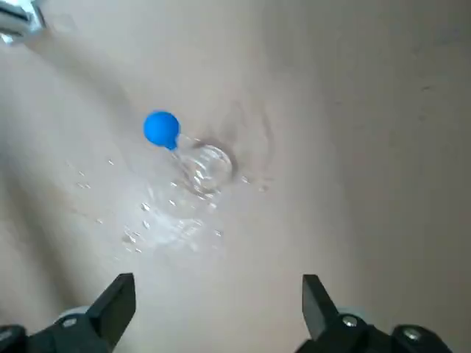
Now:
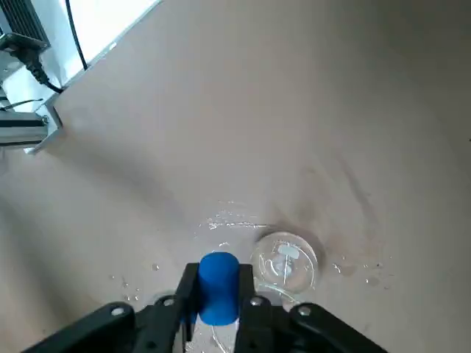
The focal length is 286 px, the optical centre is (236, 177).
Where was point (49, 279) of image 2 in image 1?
[9, 161]
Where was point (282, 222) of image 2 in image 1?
[212, 138]
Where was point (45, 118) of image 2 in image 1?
[29, 14]
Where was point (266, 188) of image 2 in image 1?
[206, 111]
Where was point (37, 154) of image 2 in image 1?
[17, 46]
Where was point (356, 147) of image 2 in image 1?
[271, 93]
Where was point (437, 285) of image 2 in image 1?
[303, 196]
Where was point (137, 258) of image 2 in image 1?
[95, 152]
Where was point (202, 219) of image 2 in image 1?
hidden
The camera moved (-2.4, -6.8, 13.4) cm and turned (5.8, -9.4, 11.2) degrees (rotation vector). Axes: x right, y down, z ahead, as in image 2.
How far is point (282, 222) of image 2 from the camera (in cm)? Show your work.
In image 1: (212, 138)
Lens distortion: small
Without the rotation = (212, 138) rotated by (-5.8, 9.4, -11.2) degrees = (255, 168)
Shift in y = 168 - 222 = -54 px
Pixels from centre = 168 - 177 = -9 px
Depth = (focal length × move down - pixels from centre × move ahead) / shift = (286 × (-6.8) - (-9) × 13.4) / (-54) = (-1944.8 - (-120.6)) / (-54) = -1824.2 / (-54) = 33.8 cm
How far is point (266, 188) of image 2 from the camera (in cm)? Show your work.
In image 1: (206, 111)
Lens distortion: small
Without the rotation = (206, 111) rotated by (-5.8, 9.4, -11.2) degrees = (244, 143)
Shift in y = 143 - 188 = -45 px
Pixels from centre = 143 - 177 = -34 px
Depth = (focal length × move down - pixels from centre × move ahead) / shift = (286 × (-6.8) - (-34) × 13.4) / (-45) = (-1944.8 - (-455.6)) / (-45) = -1489.2 / (-45) = 33.1 cm
